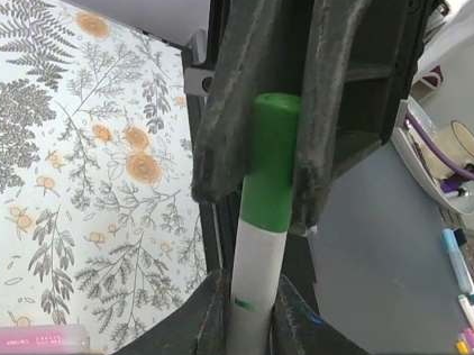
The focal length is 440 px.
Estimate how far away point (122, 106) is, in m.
0.504
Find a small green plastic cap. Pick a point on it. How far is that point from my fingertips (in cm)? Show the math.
Where the fingertips would meet: pixel (247, 279), depth ≈ 14.9 cm
Small green plastic cap: pixel (266, 199), depth ≈ 10.0 cm
Forward = object depth - fingertip depth = 10.0 - 14.9 = -4.9 cm
Right of the fingertips ≈ 0.5 cm
Down from the fingertips ≈ -2.4 cm
Total distance = sqrt(forward^2 + right^2 + down^2) = sqrt((-4.9)^2 + 0.5^2 + (-2.4)^2) = 5.5 cm
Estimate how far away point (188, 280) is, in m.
0.437
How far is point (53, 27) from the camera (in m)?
0.504
